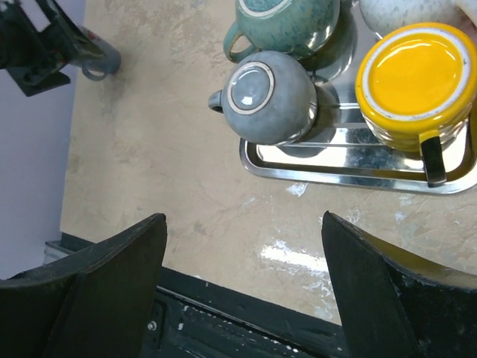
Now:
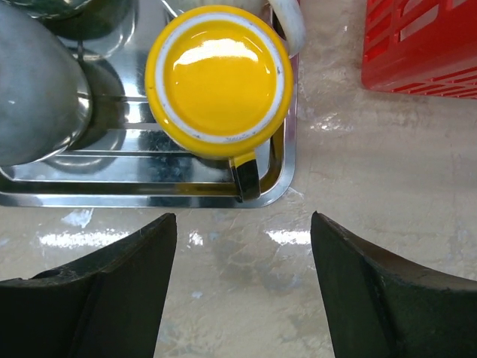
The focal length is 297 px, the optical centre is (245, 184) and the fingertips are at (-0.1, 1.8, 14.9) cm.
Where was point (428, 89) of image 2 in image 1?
out of view
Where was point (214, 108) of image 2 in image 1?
[404, 95]
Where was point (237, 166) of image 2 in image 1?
[421, 142]
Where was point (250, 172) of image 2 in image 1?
[435, 154]
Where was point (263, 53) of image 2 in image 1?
[451, 49]
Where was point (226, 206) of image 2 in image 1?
[413, 190]
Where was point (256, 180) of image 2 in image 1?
[441, 164]
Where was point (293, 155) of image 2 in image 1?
out of view
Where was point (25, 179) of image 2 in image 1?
[270, 160]
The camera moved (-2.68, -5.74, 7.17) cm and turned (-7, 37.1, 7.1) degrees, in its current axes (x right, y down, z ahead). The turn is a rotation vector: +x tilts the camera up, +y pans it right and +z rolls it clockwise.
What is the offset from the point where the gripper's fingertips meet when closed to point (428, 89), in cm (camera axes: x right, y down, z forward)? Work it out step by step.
In image 1: out of view, so can't triangulate
Depth ≈ 21.5 cm
Right of the camera ≈ 13.4 cm
Down from the camera ≈ -7.0 cm
Offset = (right, down, depth) − fingertips = (13.4, -7.0, 21.5) − (-0.1, 1.8, 14.9) = (13.5, -8.8, 6.6) cm
Between the fingers? no
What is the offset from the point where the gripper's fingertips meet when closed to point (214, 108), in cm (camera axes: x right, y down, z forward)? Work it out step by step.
In image 1: (404, 95)
Lens distortion: small
Corrected for the turn = (404, 95) rotated by (7, -37.1, -7.1) degrees = (187, 58)
Disparity in y = 58 − 108 = -50 px
Pixels from centre = 58 − 184 = -126 px
Depth = (focal length × move down − pixels from centre × move ahead) ÷ disparity = (297 × (-5.74) − (-126) × 7.17) ÷ (-50) = (-1704.78 − (-903.42)) ÷ (-50) = -801.36 ÷ (-50) = 16.0 cm
Right of the camera = (x − centre x) × depth ÷ focal length = (214 − 245) × 16.0 ÷ 297 = -1.7 cm
Down from the camera = (y − centre y) × depth ÷ focal length = (108 − 184) × 16.0 ÷ 297 = -4.1 cm
Offset = (right, down, depth) − fingertips = (-1.7, -4.1, 16.0) − (-0.1, 1.8, 14.9) = (-1.6, -5.9, 1.1) cm
Between the fingers? no
